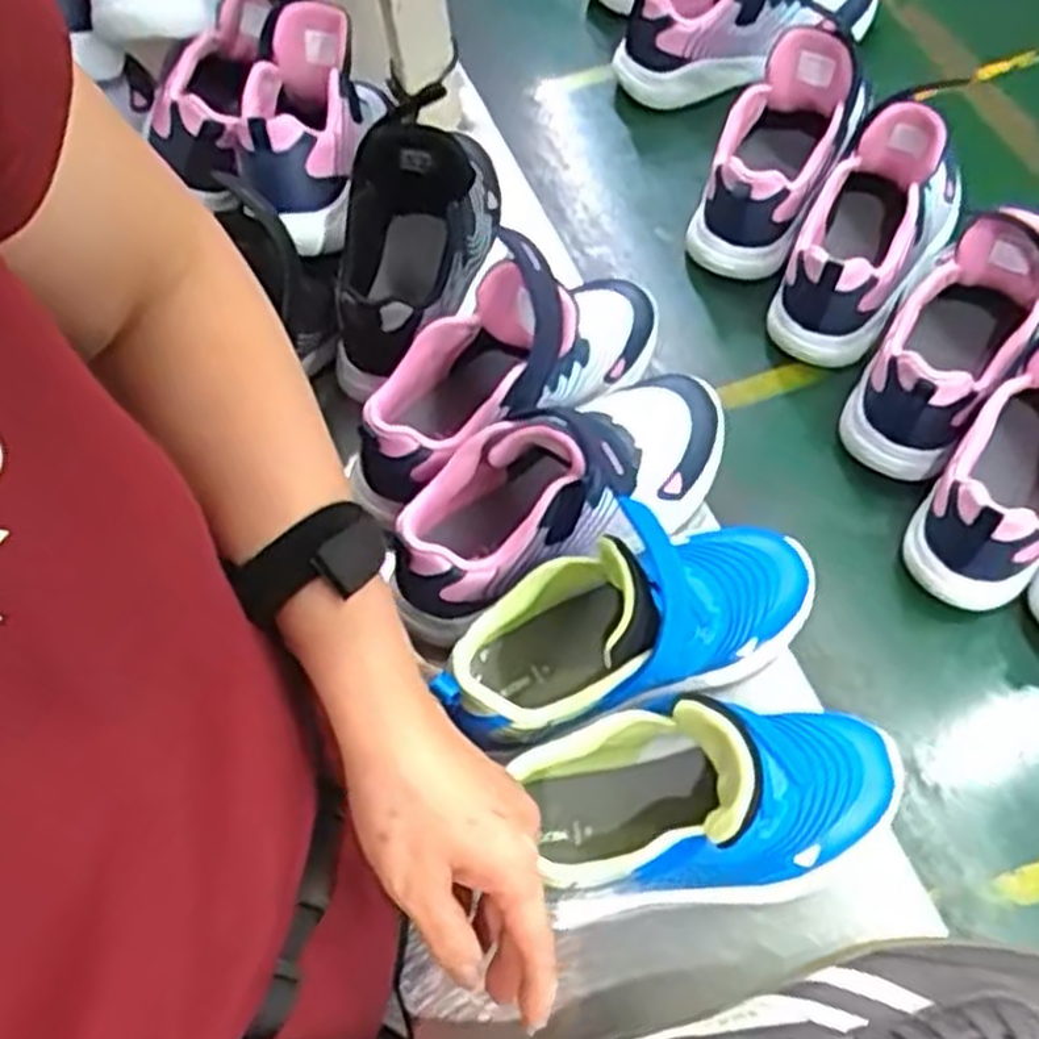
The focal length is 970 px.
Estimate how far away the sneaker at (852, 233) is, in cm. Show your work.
Edges: (945, 121), (781, 352)
Physical span across the line of sight ≈ 19.3 cm
Apparent span = √((945 - 781)² + (352 - 121)²) = 283 px
Depth = focal length · physical span / apparent span = 970 · 19.3 / 283 = 66.2 cm
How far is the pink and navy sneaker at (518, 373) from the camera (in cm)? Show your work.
Edges: (578, 286), (391, 523)
Physical span across the line of sight ≈ 18.1 cm
Apparent span = √((578 - 391)² + (523 - 286)²) = 302 px
Depth = focal length · physical span / apparent span = 970 · 18.1 / 302 = 58.1 cm
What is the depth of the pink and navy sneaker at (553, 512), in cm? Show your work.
Edges: (393, 578), (723, 410)
Physical span across the line of sight ≈ 20.9 cm
Apparent span = √((723 - 393)² + (578 - 410)²) = 370 px
Depth = focal length · physical span / apparent span = 970 · 20.9 / 370 = 54.8 cm
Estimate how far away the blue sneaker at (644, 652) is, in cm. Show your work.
Edges: (430, 681), (813, 565)
Physical span across the line of sight ≈ 20.8 cm
Apparent span = √((813 - 430)² + (681 - 565)²) = 400 px
Depth = focal length · physical span / apparent span = 970 · 20.8 / 400 = 50.4 cm
